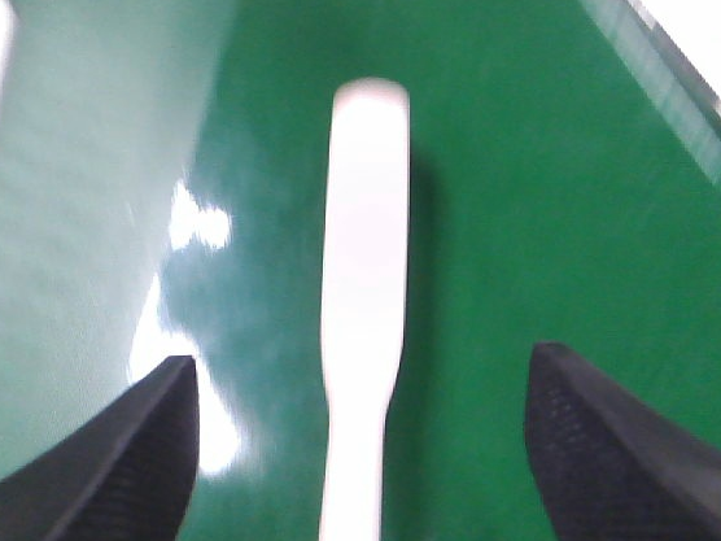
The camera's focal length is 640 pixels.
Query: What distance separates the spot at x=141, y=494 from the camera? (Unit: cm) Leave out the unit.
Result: 9.2
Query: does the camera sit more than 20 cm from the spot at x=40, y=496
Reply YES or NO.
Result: NO.
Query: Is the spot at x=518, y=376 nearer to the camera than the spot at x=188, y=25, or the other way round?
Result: spot at x=518, y=376
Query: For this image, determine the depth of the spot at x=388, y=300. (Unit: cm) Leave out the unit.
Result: 29.5
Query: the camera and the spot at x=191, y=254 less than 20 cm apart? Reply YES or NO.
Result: NO.
